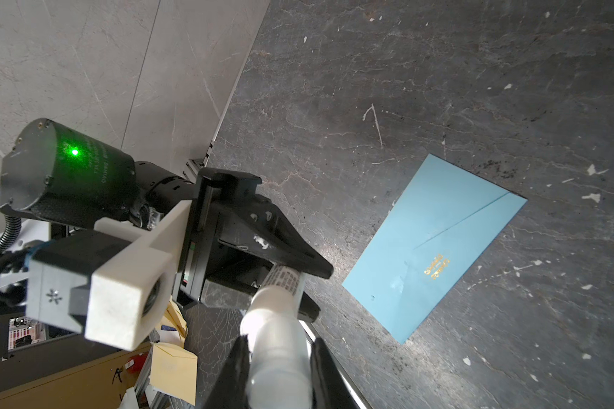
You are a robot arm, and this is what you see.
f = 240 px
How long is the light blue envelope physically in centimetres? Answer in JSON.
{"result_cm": 21.7}

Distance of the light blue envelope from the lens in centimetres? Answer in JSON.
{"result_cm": 29.6}

